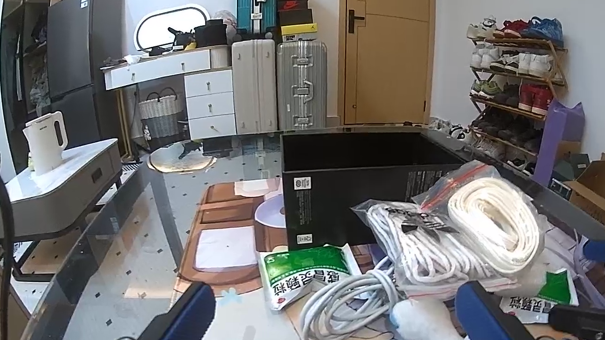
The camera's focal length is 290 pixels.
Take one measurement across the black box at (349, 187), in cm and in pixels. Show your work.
Physical size ≈ 12.4 cm
Opposite edges: (284, 191), (433, 184)
Size in pixels = √((433 − 284)² + (191 − 184)²) = 149 px
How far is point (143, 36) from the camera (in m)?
1.64
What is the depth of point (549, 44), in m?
1.04
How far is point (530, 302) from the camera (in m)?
0.17
